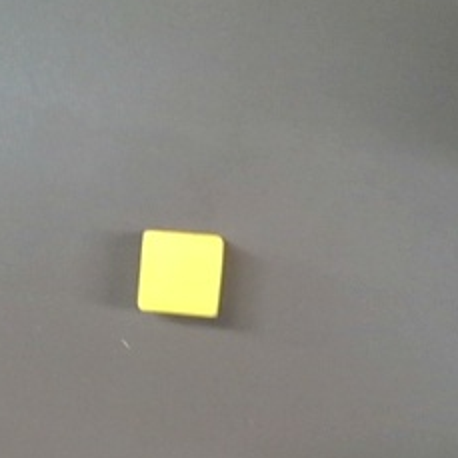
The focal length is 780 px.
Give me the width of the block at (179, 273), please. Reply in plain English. For the block at (179, 273), the width is 4.9 centimetres.
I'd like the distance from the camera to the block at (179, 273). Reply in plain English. The block at (179, 273) appears at a camera distance of 47.2 centimetres.
